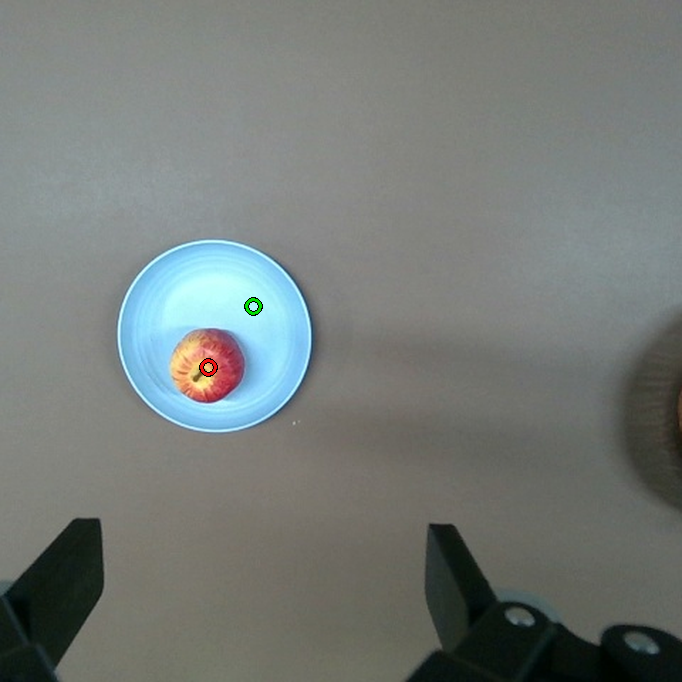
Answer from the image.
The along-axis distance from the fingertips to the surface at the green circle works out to 42.2 centimeters.
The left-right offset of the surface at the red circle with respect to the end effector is 7.9 centimeters to the left.
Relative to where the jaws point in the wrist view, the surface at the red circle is 1.0 centimeters up.
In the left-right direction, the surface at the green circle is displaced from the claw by 3.9 centimeters to the left.
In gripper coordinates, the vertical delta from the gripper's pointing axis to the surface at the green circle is 6.8 centimeters up.
